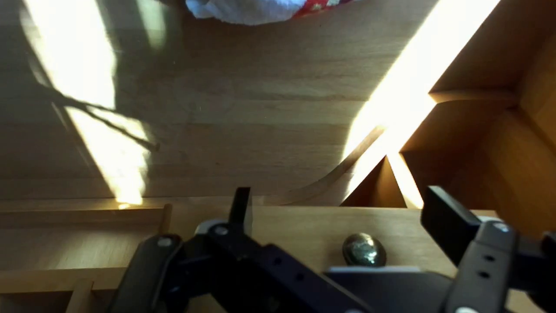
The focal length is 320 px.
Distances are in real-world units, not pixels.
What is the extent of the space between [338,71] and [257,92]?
7.8cm

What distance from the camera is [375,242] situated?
0.517ft

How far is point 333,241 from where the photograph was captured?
162 millimetres

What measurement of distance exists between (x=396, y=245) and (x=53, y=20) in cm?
29.3

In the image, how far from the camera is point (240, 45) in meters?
0.272

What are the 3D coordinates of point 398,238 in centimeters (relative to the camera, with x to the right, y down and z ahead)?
(6.1, 4.1, 16.4)

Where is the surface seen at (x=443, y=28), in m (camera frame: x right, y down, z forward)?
(0.138, -0.111, 0.270)

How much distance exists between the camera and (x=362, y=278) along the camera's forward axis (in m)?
0.093

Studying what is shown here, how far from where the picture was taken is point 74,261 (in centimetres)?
39.4

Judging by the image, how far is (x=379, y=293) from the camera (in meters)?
0.086

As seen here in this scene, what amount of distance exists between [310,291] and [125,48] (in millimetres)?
267

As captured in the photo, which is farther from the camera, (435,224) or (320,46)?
(320,46)

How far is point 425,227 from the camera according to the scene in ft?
0.519

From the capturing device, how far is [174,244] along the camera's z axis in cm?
10.6

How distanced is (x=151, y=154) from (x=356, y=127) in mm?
231

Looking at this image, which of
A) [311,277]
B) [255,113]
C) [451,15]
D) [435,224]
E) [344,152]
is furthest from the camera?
[344,152]

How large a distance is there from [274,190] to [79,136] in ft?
0.749

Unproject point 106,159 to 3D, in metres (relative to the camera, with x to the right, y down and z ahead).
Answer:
(-0.199, 0.002, 0.364)

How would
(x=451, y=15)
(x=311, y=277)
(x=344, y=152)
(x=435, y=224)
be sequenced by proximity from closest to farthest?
1. (x=311, y=277)
2. (x=435, y=224)
3. (x=451, y=15)
4. (x=344, y=152)

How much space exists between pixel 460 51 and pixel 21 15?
36.4cm

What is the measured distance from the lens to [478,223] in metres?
0.123

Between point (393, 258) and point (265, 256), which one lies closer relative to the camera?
point (265, 256)
